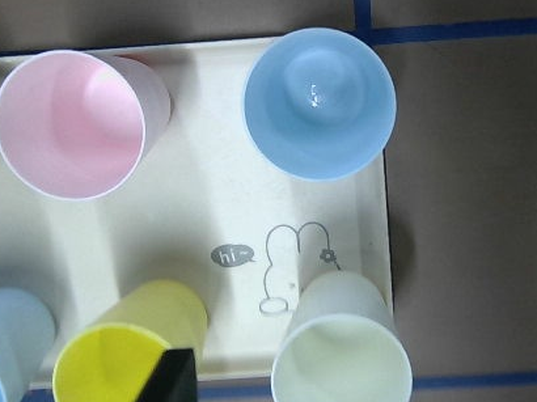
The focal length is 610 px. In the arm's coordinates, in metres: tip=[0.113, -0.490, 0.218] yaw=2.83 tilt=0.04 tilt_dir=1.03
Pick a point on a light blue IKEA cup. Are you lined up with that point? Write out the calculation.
Light blue IKEA cup: at (320, 106)
Spot straight below the gripper: (364, 177)
Gap right in the image: about -0.027 m
Gap up in the image: about 0.047 m
Image right, in the arm's axes = (cos(yaw), sin(yaw)) = (cos(2.83), sin(2.83)) = (-0.952, 0.307)
Image up, in the arm's axes = (-sin(yaw), cos(yaw)) = (-0.307, -0.952)
Move = gap right * image right + gap up * image up = -0.027 * (-0.952, 0.307) + 0.047 * (-0.307, -0.952) = (0.011, -0.053) m
New position = tip + move = (0.113, -0.490) + (0.011, -0.053) = (0.124, -0.543) m
Length of the move = sqrt(0.011^2 + (-0.053)^2) = 0.054 m
Lined up (within 0.02 m)? 0.054 >= 0.02, so no
